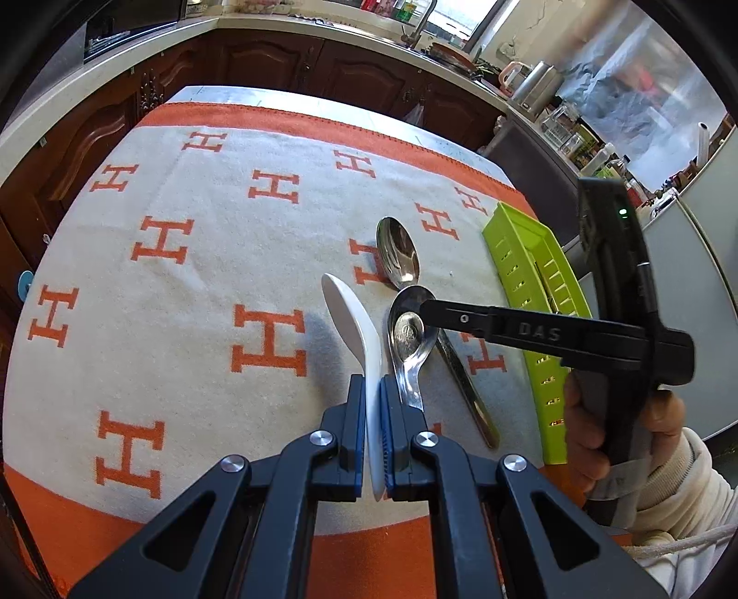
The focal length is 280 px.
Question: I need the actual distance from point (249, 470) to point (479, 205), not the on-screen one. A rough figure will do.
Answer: The vector from point (249, 470) to point (479, 205) has a length of 41 cm.

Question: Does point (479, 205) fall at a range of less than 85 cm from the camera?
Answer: yep

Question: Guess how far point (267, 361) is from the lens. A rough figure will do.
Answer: The distance from the camera to point (267, 361) is 16 cm.

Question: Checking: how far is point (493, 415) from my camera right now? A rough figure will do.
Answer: The image puts point (493, 415) at a depth of 21 cm.

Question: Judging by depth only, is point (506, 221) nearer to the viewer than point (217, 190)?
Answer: nope

